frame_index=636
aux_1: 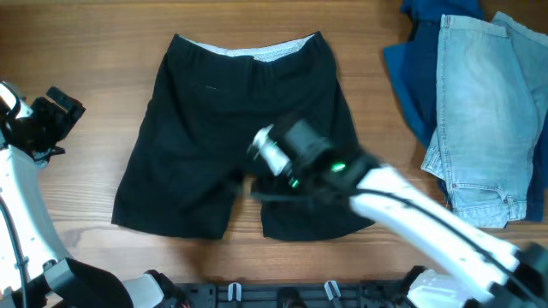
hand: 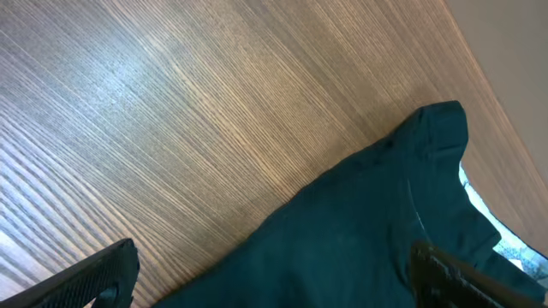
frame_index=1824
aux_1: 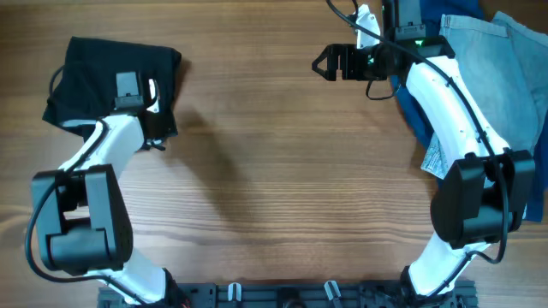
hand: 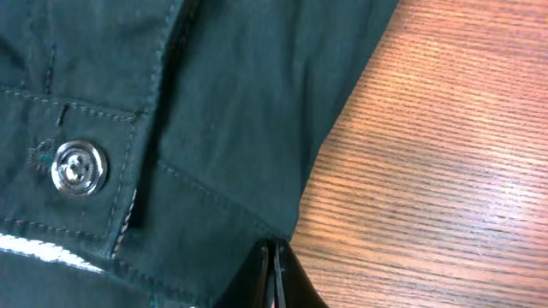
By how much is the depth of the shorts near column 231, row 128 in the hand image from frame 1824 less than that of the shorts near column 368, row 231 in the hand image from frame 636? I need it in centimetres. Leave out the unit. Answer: 23.4
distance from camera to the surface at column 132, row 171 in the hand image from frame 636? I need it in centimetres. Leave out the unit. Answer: 25.6
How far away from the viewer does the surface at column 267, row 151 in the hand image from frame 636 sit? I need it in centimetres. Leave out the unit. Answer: 30.6
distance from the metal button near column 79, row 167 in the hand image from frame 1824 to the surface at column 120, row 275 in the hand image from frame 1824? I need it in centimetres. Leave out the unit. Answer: 4.8
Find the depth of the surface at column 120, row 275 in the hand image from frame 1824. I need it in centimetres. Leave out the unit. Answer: 11.5
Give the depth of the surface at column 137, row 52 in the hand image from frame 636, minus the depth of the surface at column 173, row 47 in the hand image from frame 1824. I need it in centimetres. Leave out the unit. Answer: 14.4
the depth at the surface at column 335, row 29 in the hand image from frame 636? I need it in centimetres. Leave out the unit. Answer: 34.0
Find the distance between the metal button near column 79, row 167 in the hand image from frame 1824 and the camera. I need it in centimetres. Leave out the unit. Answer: 11.3
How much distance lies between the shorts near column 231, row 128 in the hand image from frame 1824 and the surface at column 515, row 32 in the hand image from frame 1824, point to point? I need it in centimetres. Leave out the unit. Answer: 12.6
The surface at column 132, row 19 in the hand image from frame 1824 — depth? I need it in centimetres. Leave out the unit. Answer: 11.2
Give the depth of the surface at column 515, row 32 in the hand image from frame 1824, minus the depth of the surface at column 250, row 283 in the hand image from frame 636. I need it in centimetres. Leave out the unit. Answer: -17.3
